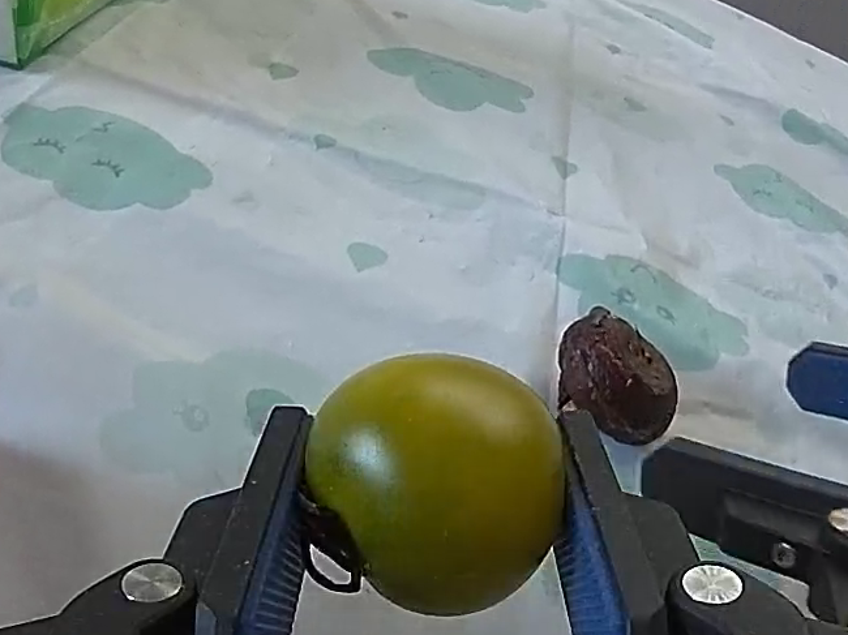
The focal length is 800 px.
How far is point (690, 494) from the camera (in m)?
0.143
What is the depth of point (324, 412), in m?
0.108
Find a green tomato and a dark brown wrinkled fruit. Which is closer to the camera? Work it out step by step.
Green tomato: pixel (435, 459), depth ≈ 9.7 cm
Dark brown wrinkled fruit: pixel (616, 377), depth ≈ 18.5 cm
Depths: 9.7 < 18.5
Closer to the camera: green tomato
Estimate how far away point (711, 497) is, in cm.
14.0
